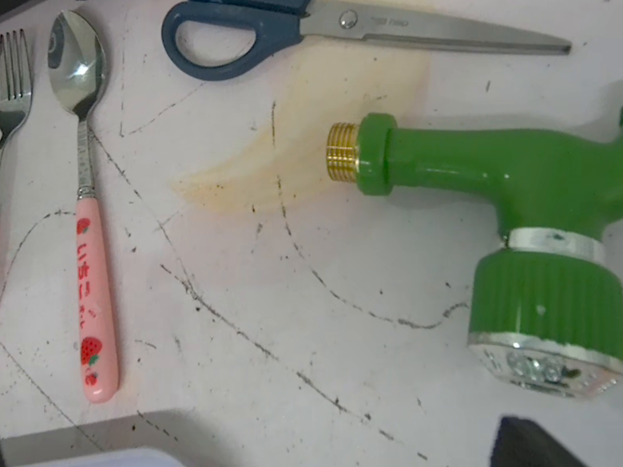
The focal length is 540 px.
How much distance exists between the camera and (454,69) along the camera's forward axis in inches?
8.04

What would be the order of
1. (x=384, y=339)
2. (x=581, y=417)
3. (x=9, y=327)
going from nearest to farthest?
(x=581, y=417), (x=384, y=339), (x=9, y=327)

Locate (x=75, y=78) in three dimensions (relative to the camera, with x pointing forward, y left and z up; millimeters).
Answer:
(250, 120, 73)

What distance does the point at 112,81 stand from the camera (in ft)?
0.84

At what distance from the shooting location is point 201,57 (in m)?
0.24

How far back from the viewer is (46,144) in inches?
10.36

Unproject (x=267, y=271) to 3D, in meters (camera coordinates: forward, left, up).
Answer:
(0.213, 0.018, -0.012)

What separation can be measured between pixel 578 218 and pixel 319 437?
10.6 centimetres

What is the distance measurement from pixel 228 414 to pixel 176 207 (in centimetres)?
8.1

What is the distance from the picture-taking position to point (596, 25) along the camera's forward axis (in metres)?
0.19

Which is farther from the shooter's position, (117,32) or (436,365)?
(117,32)

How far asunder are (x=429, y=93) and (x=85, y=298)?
162 mm

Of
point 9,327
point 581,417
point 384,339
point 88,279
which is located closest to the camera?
point 581,417

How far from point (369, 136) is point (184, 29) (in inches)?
4.73

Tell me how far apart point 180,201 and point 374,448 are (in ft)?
0.38

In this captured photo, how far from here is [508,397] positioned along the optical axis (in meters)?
0.18

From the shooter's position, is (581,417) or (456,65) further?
(456,65)

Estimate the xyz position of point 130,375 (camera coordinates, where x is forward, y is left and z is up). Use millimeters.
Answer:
(224, 76, -54)

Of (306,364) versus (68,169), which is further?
(68,169)

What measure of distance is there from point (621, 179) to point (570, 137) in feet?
0.06

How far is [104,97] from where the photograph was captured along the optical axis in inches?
10.09

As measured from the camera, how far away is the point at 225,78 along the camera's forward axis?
9.16 inches

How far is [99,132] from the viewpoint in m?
0.25
